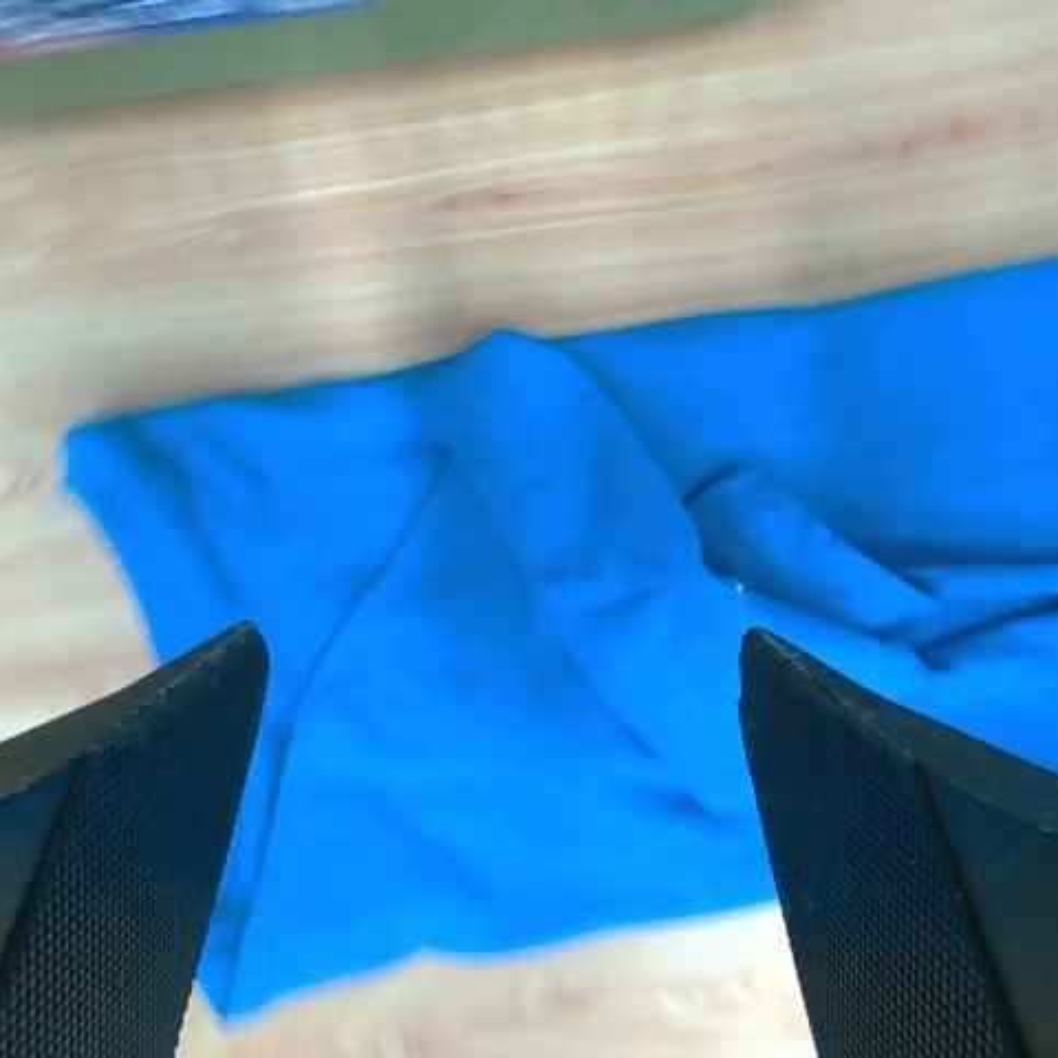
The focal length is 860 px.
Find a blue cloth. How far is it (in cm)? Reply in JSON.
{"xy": [503, 556], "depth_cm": 27.4}
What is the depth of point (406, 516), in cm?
27.6
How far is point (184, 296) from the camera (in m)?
0.274
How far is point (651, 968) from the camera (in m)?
0.294
